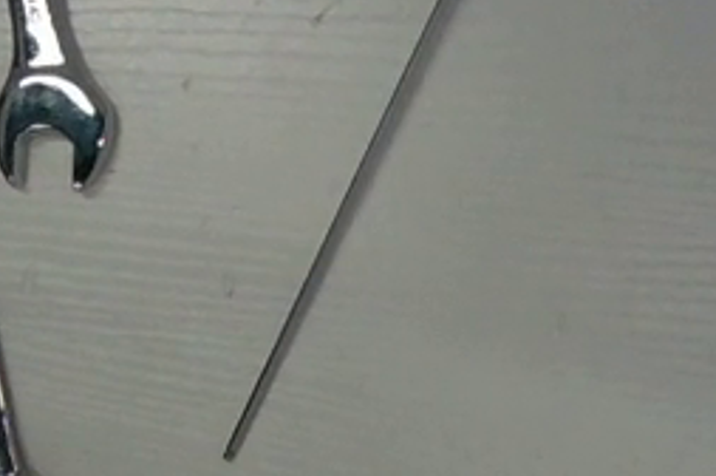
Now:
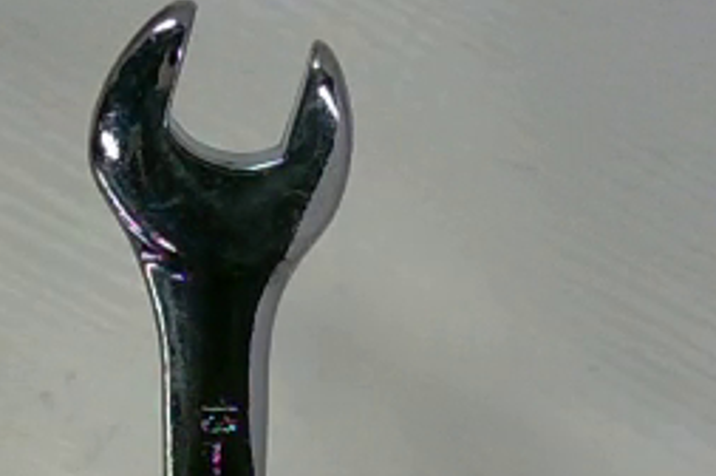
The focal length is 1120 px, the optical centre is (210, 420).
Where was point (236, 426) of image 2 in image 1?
moved
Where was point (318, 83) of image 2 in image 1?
moved
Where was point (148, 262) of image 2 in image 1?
moved
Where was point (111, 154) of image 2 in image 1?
moved
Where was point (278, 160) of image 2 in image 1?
moved
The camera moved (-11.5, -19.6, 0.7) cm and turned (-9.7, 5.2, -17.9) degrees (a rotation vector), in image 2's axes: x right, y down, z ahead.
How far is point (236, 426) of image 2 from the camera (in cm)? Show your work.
Same point in image 1: it moved, so can't triangulate
Estimated depth ≈ 13.6 cm
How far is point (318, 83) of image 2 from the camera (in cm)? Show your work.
Same point in image 1: it moved, so can't triangulate
Estimated depth ≈ 12.2 cm
